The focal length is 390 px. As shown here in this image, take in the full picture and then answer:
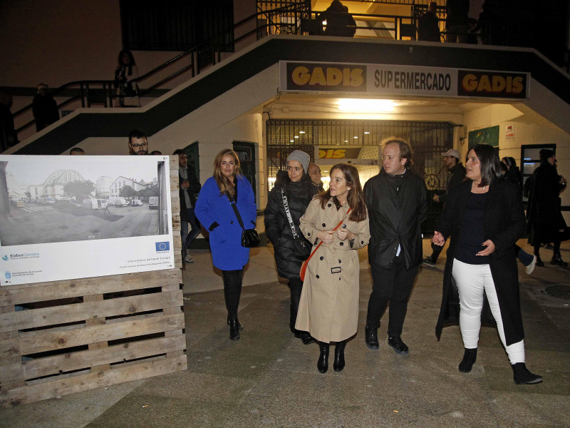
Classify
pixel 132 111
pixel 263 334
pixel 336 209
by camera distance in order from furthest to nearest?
pixel 132 111
pixel 263 334
pixel 336 209

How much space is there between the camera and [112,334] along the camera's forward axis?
3398 mm

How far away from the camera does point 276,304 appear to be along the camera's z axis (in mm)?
5628

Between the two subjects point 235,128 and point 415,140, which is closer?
point 235,128

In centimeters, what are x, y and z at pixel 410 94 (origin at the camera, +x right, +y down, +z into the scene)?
(323, -308, 996)

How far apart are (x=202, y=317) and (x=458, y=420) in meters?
3.31

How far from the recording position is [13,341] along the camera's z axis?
3.13 m

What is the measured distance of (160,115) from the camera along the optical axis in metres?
9.14

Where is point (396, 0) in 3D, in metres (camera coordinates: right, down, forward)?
(4.07, -7.79, 14.10)

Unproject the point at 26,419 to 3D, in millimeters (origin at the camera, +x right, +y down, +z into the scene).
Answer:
(-1982, 1574, 3001)

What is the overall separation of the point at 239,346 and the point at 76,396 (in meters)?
1.57

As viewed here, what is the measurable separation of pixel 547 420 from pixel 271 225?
2796 millimetres

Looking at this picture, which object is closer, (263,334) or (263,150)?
(263,334)

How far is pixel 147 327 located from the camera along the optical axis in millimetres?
3513

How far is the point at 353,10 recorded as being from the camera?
14.2 meters

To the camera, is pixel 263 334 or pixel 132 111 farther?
pixel 132 111

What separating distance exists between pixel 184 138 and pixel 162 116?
2.26 feet

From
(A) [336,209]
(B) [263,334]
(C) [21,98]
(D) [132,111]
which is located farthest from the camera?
(C) [21,98]

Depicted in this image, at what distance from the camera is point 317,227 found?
3590 millimetres

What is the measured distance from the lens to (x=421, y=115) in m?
13.0

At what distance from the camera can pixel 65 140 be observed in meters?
8.79

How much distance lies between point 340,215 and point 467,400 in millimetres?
1836

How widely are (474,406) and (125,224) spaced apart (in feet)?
10.6
